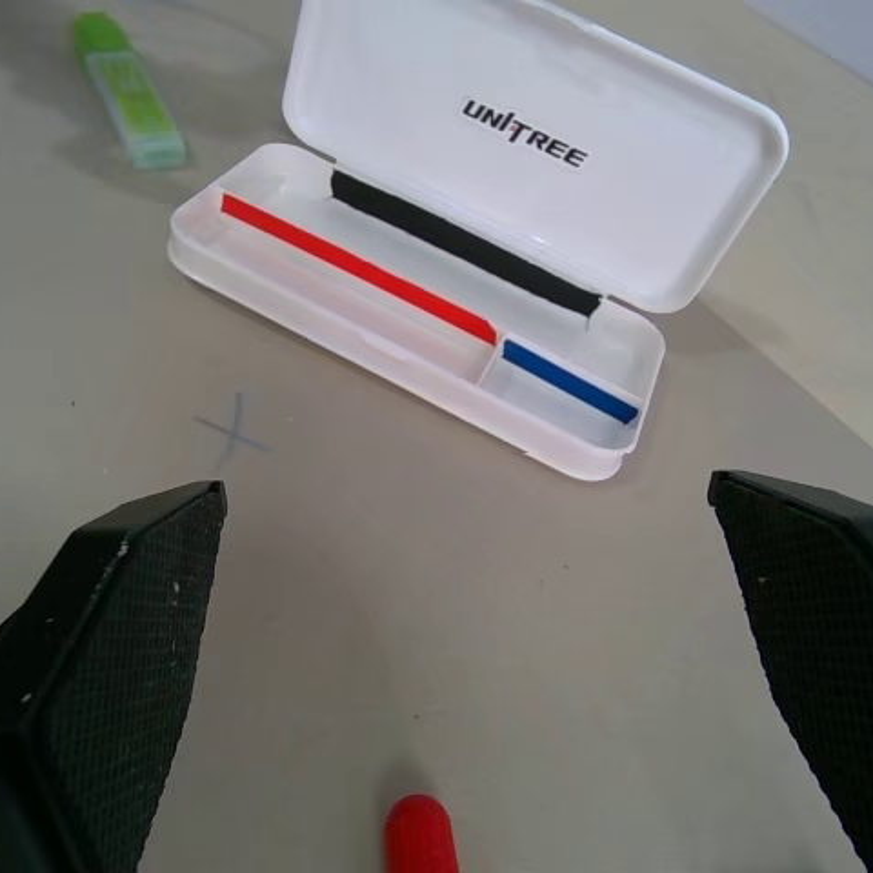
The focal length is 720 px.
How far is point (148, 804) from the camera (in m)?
0.072
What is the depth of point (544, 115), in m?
0.305
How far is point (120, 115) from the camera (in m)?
0.330
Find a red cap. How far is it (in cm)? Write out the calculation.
Pixel: (419, 841)
Endpoints: (384, 832), (453, 832)
Span in the image = 453 − 384 = 69 px
Actual span ≈ 1.8 cm
Distance from the camera = focal length × actual span ÷ span in the image = 720 × 1.8 ÷ 69 = 18.8 cm
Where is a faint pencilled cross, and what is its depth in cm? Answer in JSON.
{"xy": [230, 431], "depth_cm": 24.7}
